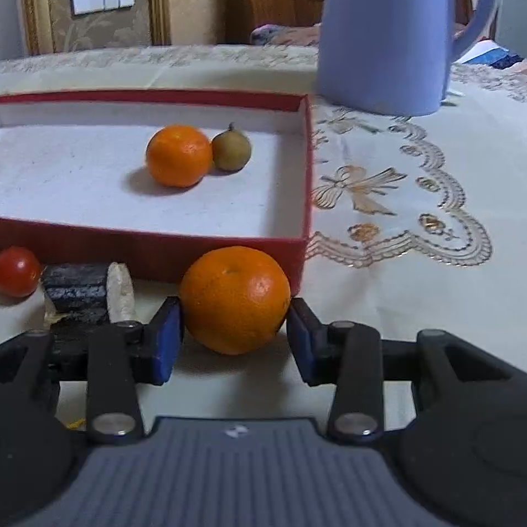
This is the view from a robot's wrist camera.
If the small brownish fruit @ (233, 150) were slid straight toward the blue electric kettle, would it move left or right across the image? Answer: Right
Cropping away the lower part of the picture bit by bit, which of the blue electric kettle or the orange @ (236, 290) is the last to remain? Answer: The blue electric kettle
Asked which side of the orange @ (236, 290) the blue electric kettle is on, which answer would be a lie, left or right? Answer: Left
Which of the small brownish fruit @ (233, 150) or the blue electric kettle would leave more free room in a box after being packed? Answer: The small brownish fruit
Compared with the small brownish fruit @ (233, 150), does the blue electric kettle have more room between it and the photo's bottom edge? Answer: Yes
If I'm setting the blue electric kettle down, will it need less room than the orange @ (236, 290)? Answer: No
